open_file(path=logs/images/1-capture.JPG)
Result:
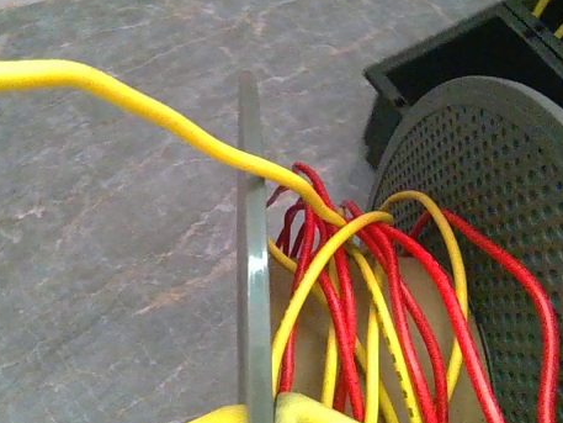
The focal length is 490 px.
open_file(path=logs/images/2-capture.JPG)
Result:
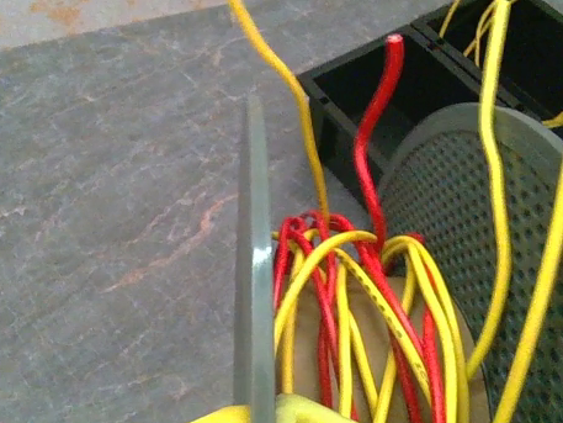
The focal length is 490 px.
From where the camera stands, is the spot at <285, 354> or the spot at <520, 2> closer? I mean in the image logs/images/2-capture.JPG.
the spot at <285, 354>

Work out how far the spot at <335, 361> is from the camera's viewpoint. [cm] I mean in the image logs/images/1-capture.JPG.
10.6 centimetres

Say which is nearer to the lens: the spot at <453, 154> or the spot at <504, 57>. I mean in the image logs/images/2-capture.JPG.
the spot at <453, 154>

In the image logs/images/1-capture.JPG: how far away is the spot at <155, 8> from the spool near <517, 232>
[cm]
42.8 centimetres

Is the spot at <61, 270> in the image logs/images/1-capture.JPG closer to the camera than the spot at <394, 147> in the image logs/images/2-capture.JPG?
yes

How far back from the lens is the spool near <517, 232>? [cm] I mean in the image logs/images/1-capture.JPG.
11.2 centimetres

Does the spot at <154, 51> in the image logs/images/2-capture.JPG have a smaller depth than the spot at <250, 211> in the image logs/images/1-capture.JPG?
no

